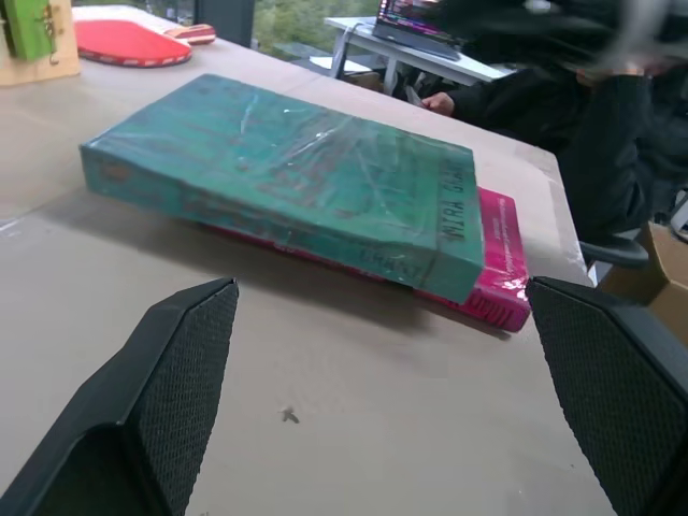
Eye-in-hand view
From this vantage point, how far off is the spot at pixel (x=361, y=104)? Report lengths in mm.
Roughly 604 mm.

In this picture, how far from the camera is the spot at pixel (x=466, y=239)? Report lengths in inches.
Roughly 10.1 in.

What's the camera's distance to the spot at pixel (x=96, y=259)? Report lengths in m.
Roughly 0.240 m.

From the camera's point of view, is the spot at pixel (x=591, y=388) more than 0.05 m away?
Yep.

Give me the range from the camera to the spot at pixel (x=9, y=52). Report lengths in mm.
Roughly 375 mm.

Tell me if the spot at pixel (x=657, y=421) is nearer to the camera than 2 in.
Nope.

